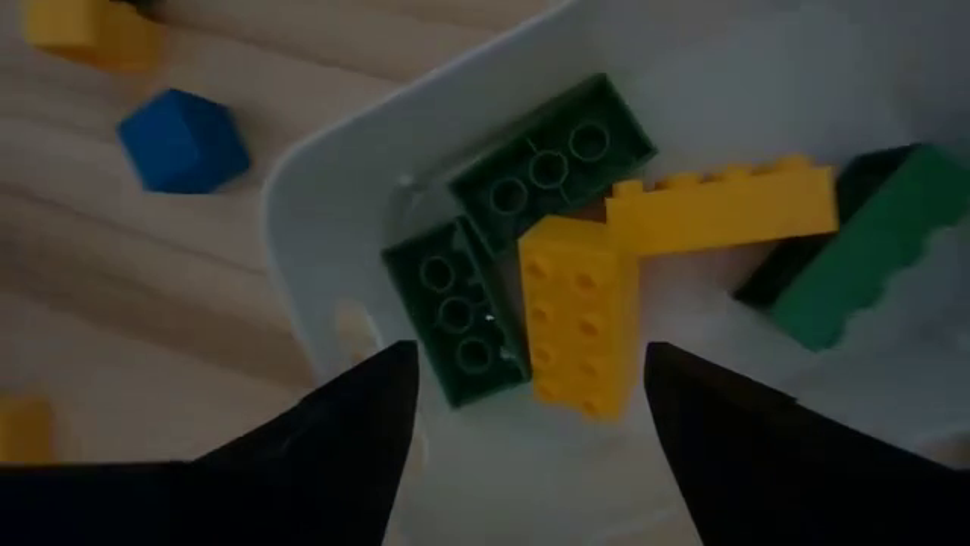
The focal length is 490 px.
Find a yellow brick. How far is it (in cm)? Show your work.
Location: (743, 207)
Edges: (608, 222), (835, 191)
Span in the image = sqrt((835 - 608)^2 + (222 - 191)^2) = 229 px
Physical span ≈ 6.5 cm
Distance = focal length * physical span / span in the image = 490 * 6.5 / 229 = 13.9 cm
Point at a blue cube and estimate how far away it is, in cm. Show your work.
Location: (179, 137)
Edges: (160, 96), (208, 192)
Span in the image = sqrt((208 - 160)^2 + (192 - 96)^2) = 107 px
Physical span ≈ 4.1 cm
Distance = focal length * physical span / span in the image = 490 * 4.1 / 107 = 18.8 cm
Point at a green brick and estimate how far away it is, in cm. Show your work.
Location: (578, 146)
Edges: (470, 218), (629, 112)
Span in the image = sqrt((629 - 470)^2 + (218 - 112)^2) = 191 px
Physical span ≈ 6.3 cm
Distance = focal length * physical span / span in the image = 490 * 6.3 / 191 = 16.2 cm
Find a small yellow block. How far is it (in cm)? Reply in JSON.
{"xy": [96, 32], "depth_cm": 18.8}
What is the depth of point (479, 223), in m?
0.170
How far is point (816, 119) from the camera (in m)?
0.169
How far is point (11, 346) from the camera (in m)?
0.250
